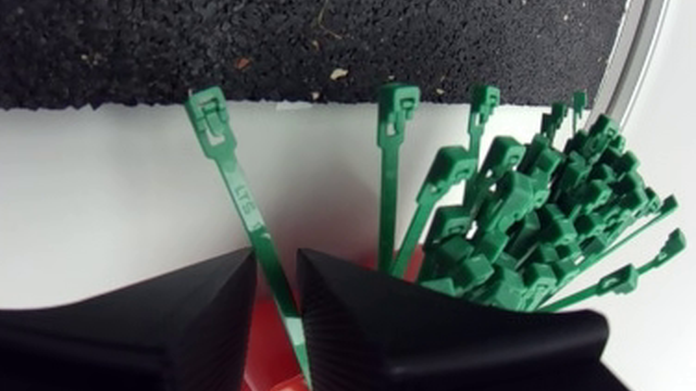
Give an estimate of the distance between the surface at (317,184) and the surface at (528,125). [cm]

Looks like 17.4 cm.

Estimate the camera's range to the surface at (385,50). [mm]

It's roughly 133 mm from the lens.

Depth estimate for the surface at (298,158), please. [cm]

About 14.8 cm.

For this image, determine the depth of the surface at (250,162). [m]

Looks like 0.135 m.

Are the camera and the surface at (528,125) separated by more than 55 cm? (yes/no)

no

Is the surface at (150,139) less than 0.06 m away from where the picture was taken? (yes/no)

no

